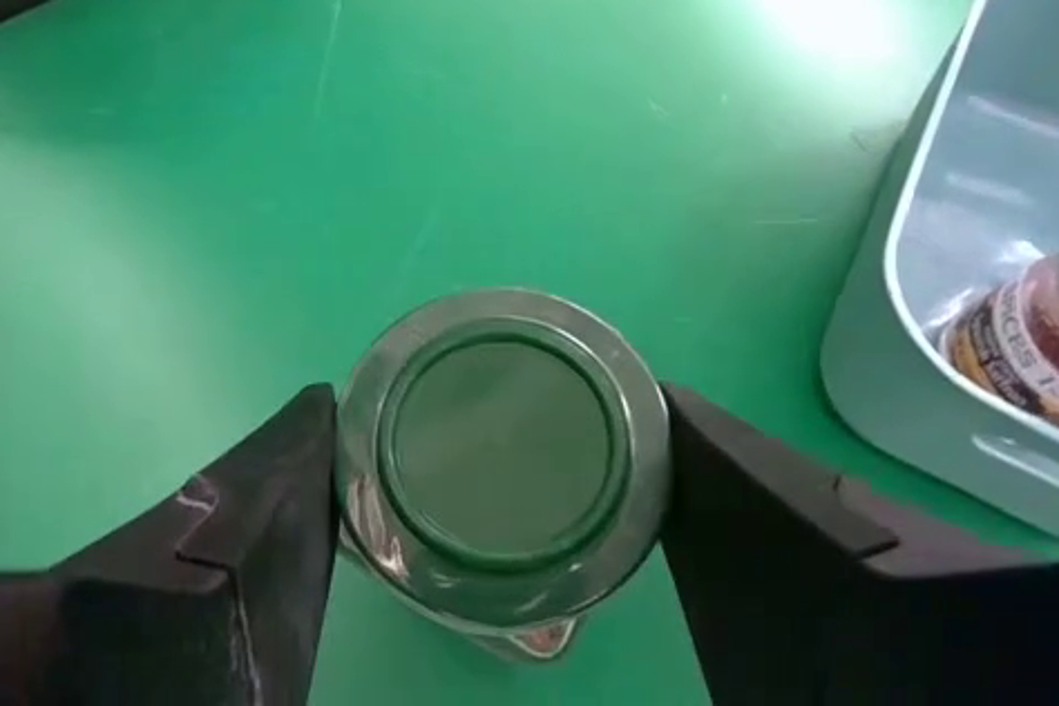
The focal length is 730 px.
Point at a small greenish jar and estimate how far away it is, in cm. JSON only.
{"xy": [503, 436], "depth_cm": 9.3}
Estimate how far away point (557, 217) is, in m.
0.233
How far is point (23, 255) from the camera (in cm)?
23.2
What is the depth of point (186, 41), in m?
0.273
